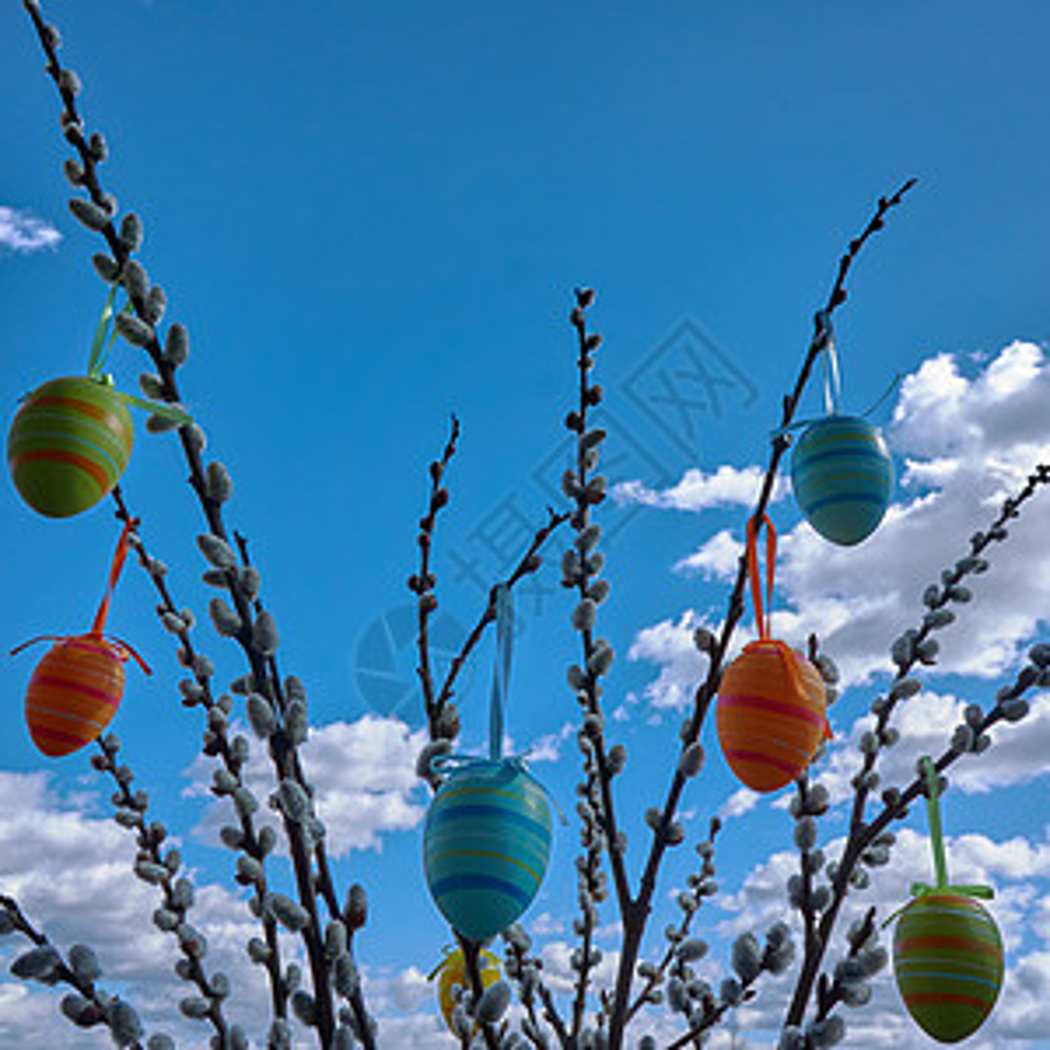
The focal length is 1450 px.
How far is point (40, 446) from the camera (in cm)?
53.3
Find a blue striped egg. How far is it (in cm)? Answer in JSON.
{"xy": [488, 848], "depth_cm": 47.8}
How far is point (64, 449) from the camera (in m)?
0.532
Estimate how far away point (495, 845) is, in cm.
47.8
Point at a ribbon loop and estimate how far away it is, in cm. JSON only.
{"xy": [502, 666], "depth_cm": 49.0}
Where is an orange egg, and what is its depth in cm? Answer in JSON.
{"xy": [771, 715], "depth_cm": 59.1}
